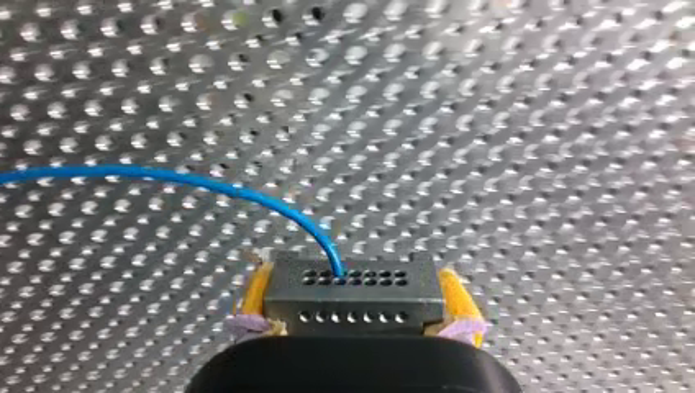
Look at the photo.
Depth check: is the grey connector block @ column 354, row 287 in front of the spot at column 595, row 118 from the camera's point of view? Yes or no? Yes.
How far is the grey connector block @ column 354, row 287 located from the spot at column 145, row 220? Approximately 22.1cm.
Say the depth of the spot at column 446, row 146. Approximately 27.9cm.
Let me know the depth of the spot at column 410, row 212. Approximately 30.1cm.
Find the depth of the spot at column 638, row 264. Approximately 32.3cm.
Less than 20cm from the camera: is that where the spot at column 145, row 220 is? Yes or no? No.
